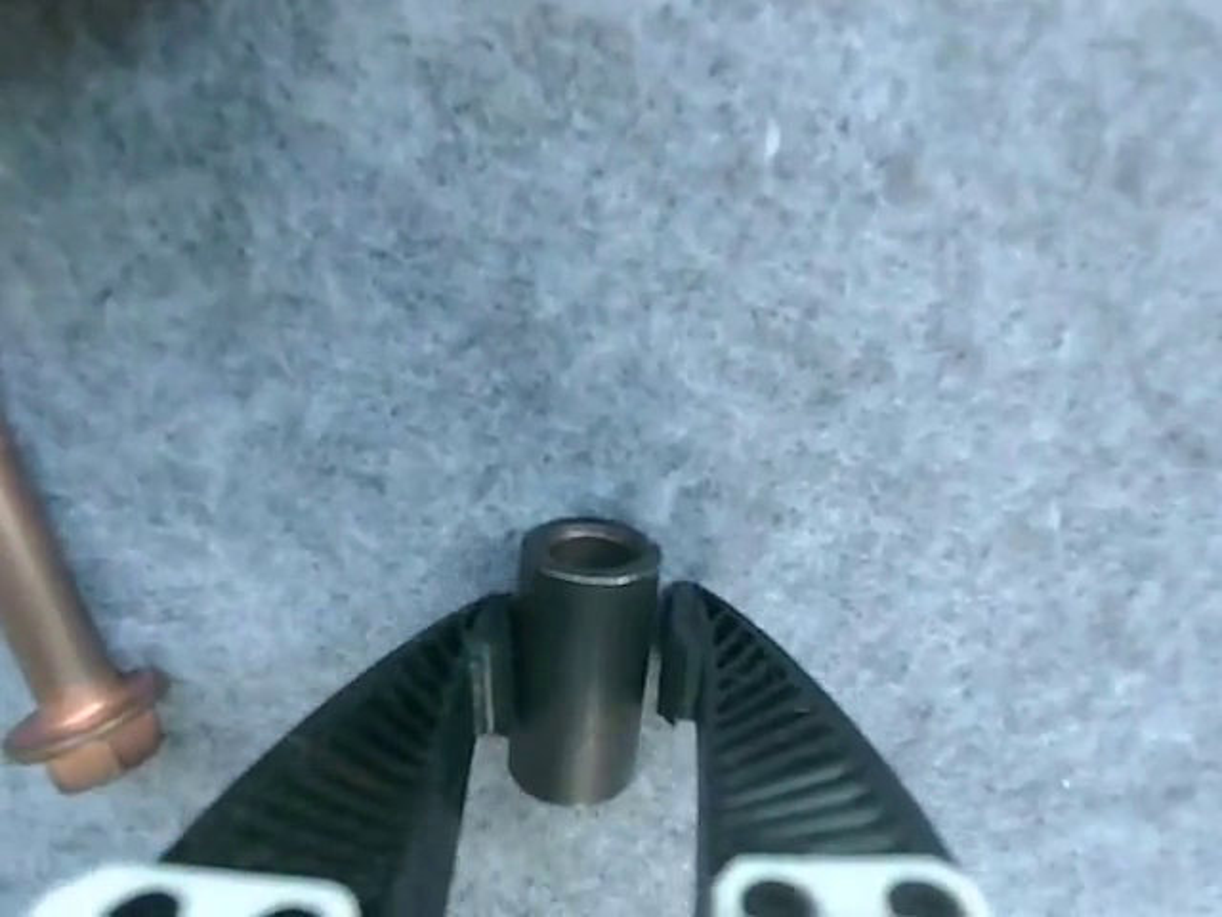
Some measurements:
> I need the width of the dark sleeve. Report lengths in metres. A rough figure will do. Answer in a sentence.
The width across the dark sleeve works out to 0.02 meters.
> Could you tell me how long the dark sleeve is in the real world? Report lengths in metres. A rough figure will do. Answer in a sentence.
Tip to tip, the dark sleeve measures about 0.04 meters.
